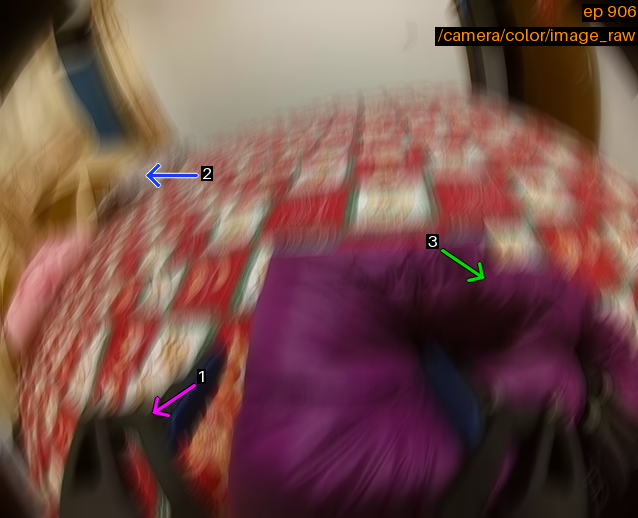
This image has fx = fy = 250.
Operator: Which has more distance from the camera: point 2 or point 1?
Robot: point 2
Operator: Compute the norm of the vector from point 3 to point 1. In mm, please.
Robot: 119
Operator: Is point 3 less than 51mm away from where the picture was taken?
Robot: no
